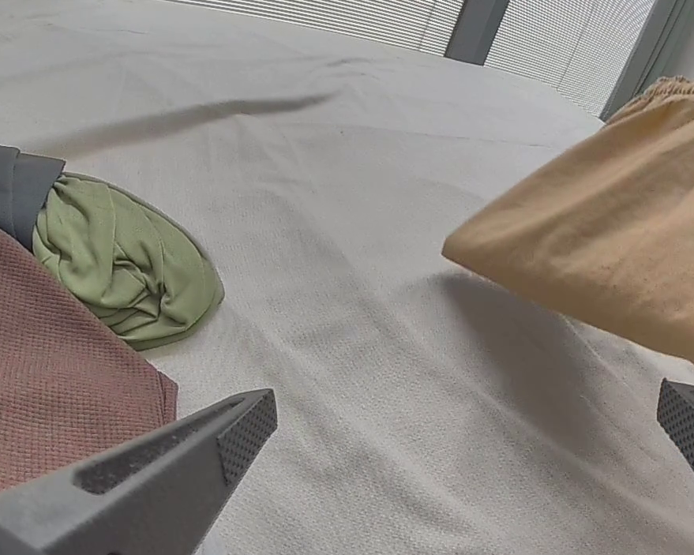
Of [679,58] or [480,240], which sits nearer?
[480,240]

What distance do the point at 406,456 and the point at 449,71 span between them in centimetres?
107.9

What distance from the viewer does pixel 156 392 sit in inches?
8.70

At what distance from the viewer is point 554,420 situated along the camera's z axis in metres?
0.27

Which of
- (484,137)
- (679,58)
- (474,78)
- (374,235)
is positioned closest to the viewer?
(374,235)

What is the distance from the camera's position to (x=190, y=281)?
0.874ft

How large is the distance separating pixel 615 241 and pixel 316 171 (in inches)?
12.48

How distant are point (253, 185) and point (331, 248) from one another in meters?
0.10

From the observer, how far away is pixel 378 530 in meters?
0.20

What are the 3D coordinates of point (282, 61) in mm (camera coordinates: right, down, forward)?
(-136, -389, 699)

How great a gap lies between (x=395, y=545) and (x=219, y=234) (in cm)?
25.0

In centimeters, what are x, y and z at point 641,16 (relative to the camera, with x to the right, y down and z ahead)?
(136.3, -121.7, 133.6)

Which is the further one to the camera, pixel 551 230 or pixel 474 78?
pixel 474 78

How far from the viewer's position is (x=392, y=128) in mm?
584

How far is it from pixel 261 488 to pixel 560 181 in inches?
10.62

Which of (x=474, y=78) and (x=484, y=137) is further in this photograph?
(x=474, y=78)

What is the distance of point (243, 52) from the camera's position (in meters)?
0.69

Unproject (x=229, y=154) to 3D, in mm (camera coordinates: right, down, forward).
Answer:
(-126, -123, 419)

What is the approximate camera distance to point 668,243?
0.559 ft

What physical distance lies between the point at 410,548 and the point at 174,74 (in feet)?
1.96

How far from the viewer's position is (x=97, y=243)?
0.25 metres

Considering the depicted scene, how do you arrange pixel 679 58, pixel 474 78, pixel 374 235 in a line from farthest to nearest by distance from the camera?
pixel 679 58, pixel 474 78, pixel 374 235

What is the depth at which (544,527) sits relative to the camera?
0.21 m
